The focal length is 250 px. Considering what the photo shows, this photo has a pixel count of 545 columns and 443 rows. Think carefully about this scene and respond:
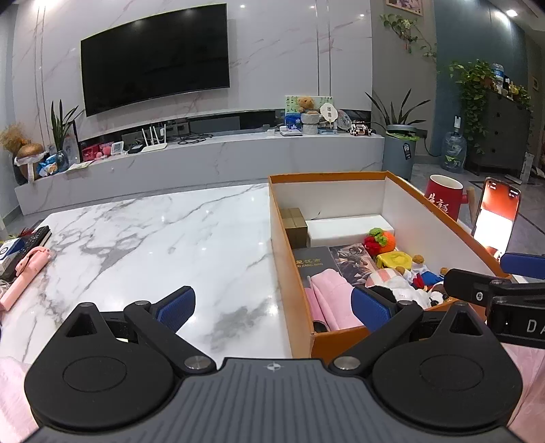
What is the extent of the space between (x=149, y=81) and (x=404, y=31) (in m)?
2.186

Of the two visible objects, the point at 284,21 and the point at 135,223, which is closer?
the point at 135,223

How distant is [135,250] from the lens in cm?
42.6

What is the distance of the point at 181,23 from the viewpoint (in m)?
1.289

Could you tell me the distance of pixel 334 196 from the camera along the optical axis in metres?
0.418

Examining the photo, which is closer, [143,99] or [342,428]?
[342,428]

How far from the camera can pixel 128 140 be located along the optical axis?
1750mm

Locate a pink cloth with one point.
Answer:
(332, 290)

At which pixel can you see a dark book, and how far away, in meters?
[312, 264], 0.327 meters

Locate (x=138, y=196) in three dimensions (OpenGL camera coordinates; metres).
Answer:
(-1.020, 0.232, -1.717)

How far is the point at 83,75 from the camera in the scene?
1300 mm

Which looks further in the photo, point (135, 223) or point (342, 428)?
point (135, 223)

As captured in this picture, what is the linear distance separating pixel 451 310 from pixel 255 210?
0.484 meters

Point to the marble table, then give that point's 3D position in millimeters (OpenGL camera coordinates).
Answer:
(153, 239), at (-234, -23, -458)

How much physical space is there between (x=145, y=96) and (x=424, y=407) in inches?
81.07

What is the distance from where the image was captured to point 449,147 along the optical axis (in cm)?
198.6

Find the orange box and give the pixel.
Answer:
[290, 245]

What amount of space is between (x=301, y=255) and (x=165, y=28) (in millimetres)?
1924

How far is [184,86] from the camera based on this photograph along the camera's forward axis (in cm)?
155.9

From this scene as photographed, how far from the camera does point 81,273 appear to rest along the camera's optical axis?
360mm

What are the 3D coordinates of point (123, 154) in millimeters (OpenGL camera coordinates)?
(-1155, 554, -1648)
